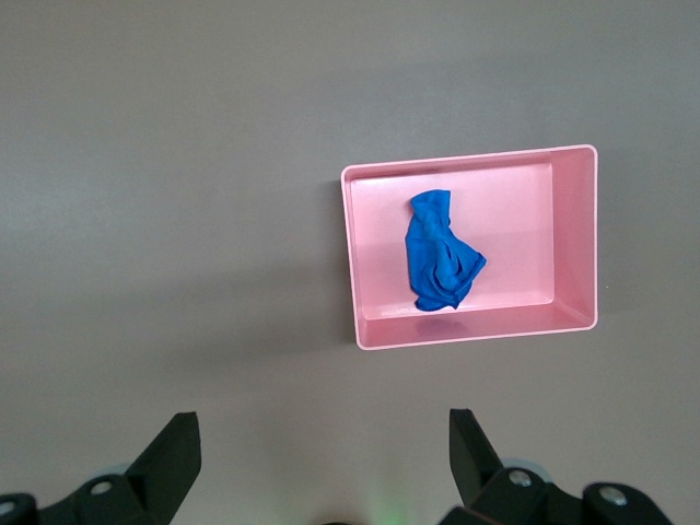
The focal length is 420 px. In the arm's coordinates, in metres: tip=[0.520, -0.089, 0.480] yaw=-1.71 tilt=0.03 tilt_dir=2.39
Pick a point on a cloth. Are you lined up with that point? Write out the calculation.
Cloth: at (436, 253)
Where the gripper would land: (348, 258)
Offset right in the image ≈ 0.121 m
Offset up in the image ≈ 0.013 m
Image right, in the arm's axes = (cos(yaw), sin(yaw)) = (cos(-1.71), sin(-1.71)) = (-0.139, -0.990)
Image up, in the arm's axes = (-sin(yaw), cos(yaw)) = (0.990, -0.139)
Move = offset right × image right + offset up × image up = 0.121 × (-0.139, -0.990) + 0.013 × (0.990, -0.139) = (-0.004, -0.122) m
New position = tip + move = (0.520, -0.089) + (-0.004, -0.122) = (0.516, -0.211) m
Distance to move = √((-0.004)² + (-0.122)²) = 0.122 m
Lined up (within 0.02 m)? 0.122 ≥ 0.02, so no
